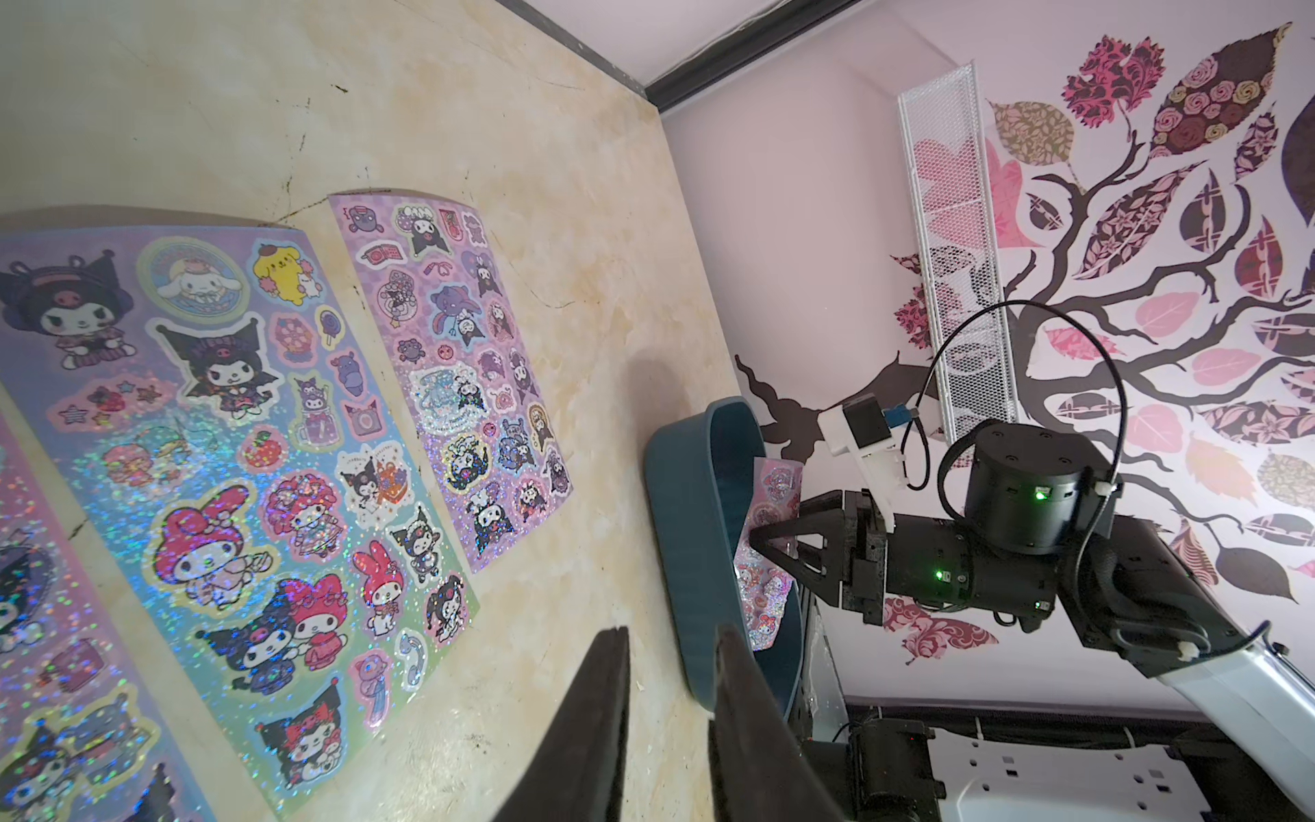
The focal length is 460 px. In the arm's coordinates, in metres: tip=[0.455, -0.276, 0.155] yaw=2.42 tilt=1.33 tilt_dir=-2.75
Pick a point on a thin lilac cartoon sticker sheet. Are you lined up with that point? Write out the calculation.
Thin lilac cartoon sticker sheet: at (185, 372)
Going straight down, the gripper lands at: (308, 678)
Error right in the image ≈ -0.068 m
Error up in the image ≈ 0.072 m
Image right, in the arm's axes = (cos(yaw), sin(yaw)) = (cos(2.42), sin(2.42)) = (-0.751, 0.661)
Image up, in the arm's axes = (-sin(yaw), cos(yaw)) = (-0.661, -0.751)
Move = error right · image right + error up · image up = -0.068 · (-0.751, 0.661) + 0.072 · (-0.661, -0.751) = (0.003, -0.099) m
Target = tip + move = (0.455, -0.276) + (0.003, -0.099) = (0.458, -0.375) m
Distance to move = √(0.003² + (-0.099)²) = 0.099 m
Lined up (within 0.02 m)? 0.099 ≥ 0.02, so no
